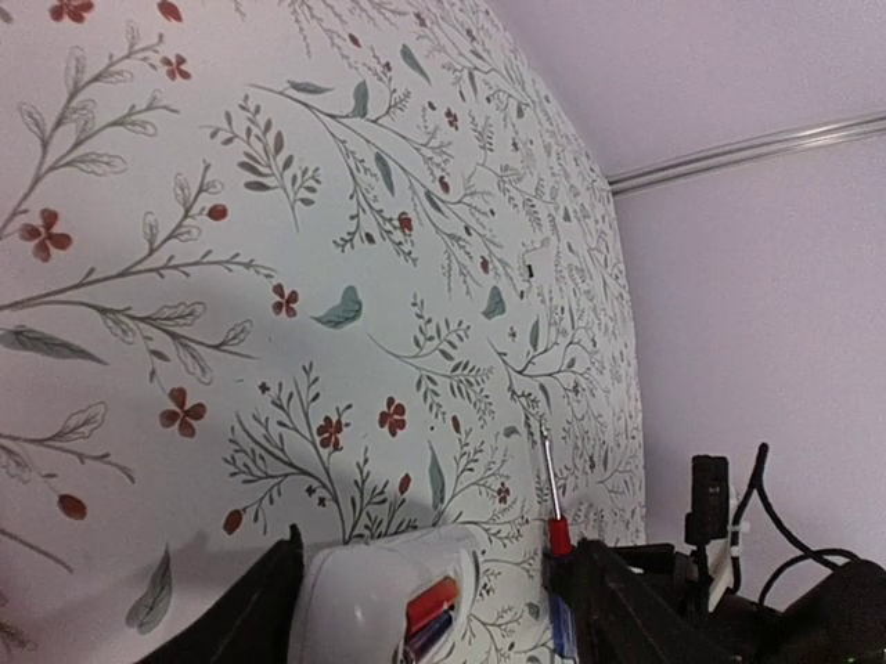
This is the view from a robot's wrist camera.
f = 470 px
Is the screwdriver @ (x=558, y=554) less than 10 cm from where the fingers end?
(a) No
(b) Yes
a
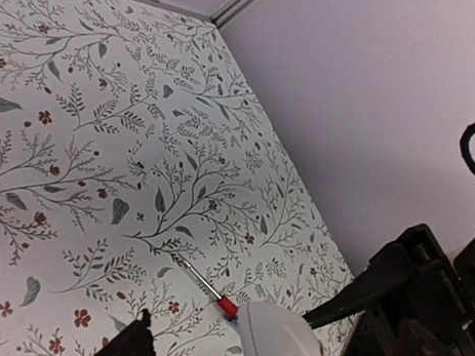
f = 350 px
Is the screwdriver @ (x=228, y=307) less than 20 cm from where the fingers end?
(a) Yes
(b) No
b
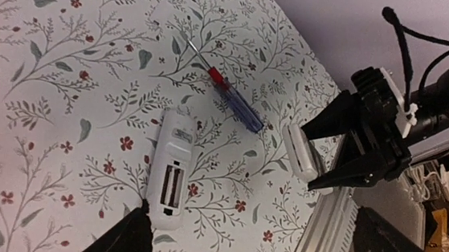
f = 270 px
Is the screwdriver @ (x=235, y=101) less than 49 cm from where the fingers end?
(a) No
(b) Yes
b
